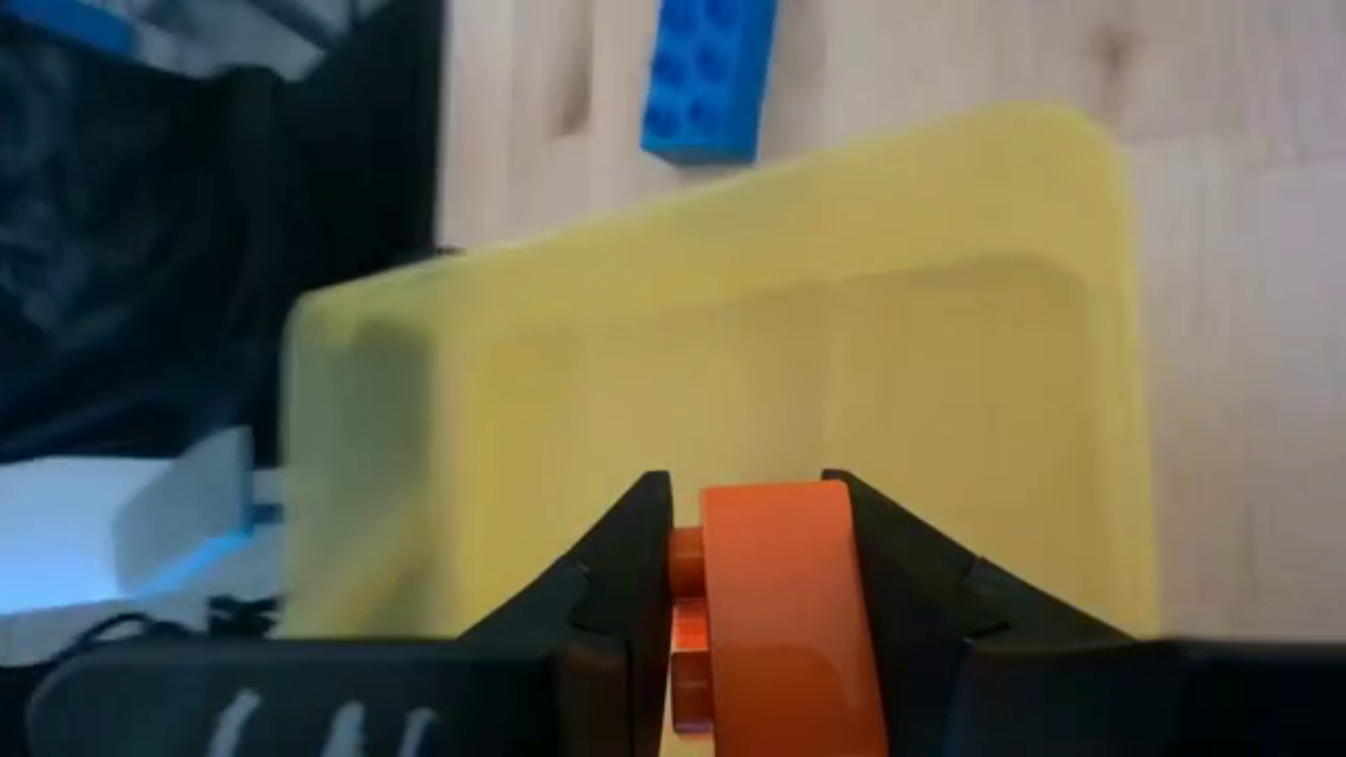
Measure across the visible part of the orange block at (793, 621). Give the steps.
Physical size ≈ 1.8 cm
Edges: (709, 627), (866, 617)
Apparent size = √((866 − 709)² + (627 − 617)²) = 157 px
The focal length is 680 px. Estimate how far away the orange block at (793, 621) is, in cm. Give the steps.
Depth = focal length × physical size ÷ apparent size = 680 × 1.8 ÷ 157 = 7.8 cm
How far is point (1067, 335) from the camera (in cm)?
15.5
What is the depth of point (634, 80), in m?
0.236
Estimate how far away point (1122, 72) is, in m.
0.152
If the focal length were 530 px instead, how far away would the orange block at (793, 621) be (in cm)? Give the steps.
Depth = focal length × physical size ÷ apparent size = 530 × 1.8 ÷ 157 = 6.1 cm
